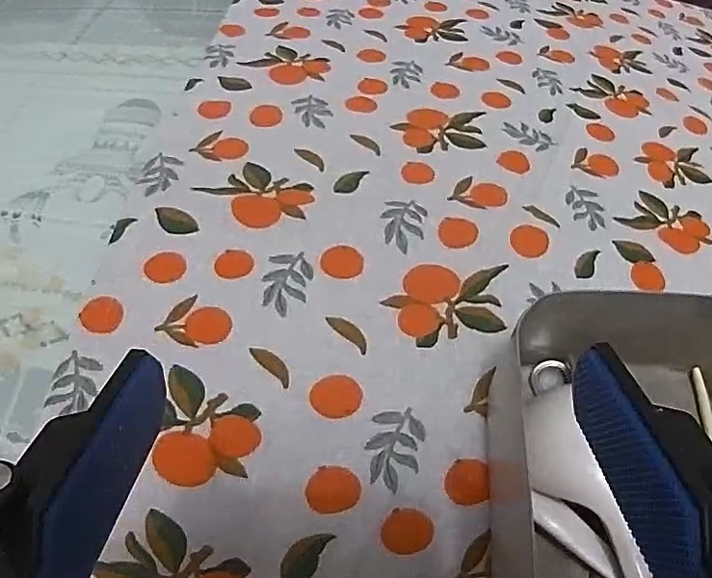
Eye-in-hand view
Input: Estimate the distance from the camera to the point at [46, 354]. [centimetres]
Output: 25.3
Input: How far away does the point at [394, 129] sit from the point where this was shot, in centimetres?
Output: 36.4
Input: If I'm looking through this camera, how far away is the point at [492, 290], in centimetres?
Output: 28.9
